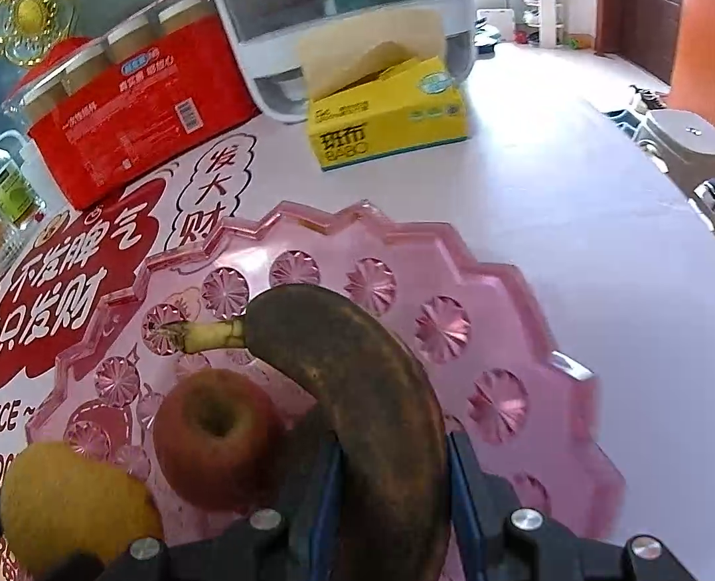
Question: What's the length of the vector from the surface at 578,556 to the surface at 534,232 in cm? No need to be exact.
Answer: 23 cm

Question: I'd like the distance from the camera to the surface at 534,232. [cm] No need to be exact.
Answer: 25 cm

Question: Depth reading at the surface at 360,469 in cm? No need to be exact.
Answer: 9 cm

